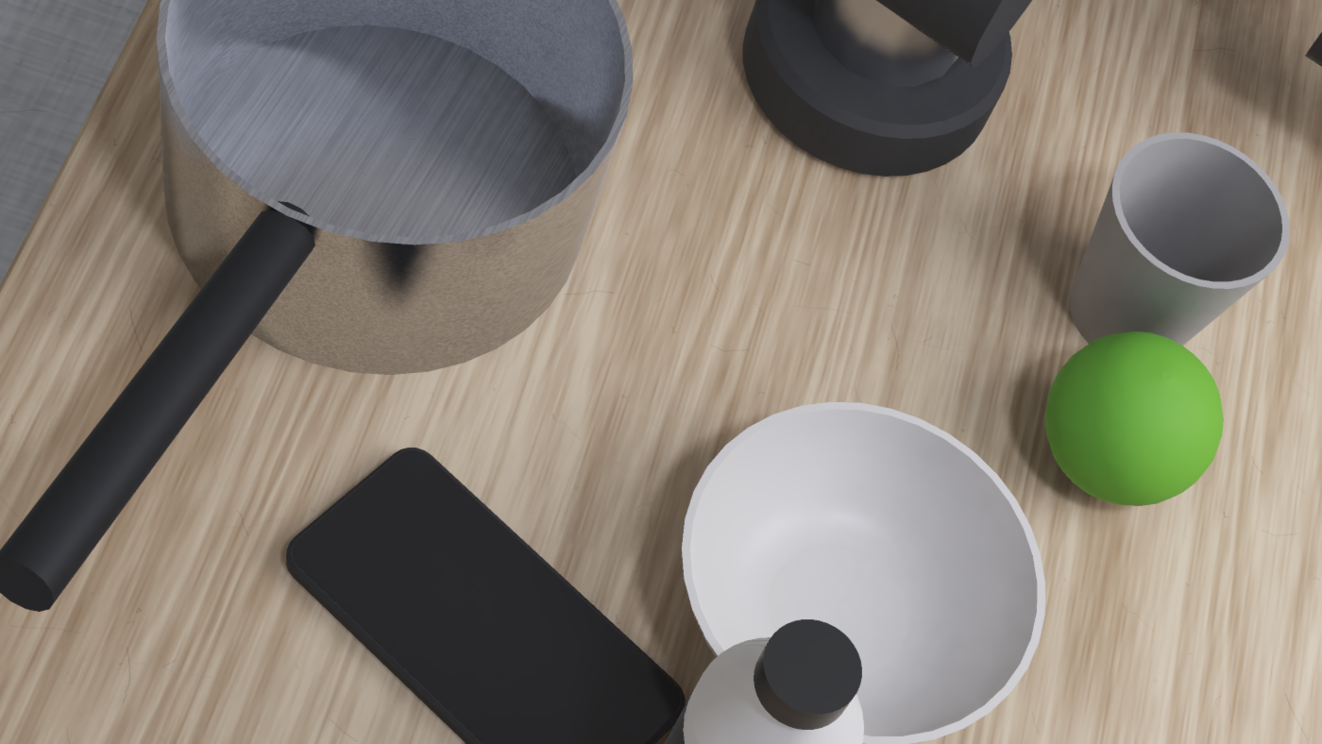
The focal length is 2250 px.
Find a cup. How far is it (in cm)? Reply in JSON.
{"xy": [1185, 228], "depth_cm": 91.1}
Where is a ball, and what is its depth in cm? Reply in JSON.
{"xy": [1134, 418], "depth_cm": 82.7}
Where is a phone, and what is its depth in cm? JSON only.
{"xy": [476, 616], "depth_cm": 79.6}
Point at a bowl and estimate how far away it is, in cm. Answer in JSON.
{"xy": [872, 559], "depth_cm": 84.2}
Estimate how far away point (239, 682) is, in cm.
77.6
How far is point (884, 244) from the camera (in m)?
0.920
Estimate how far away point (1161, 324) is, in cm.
87.6
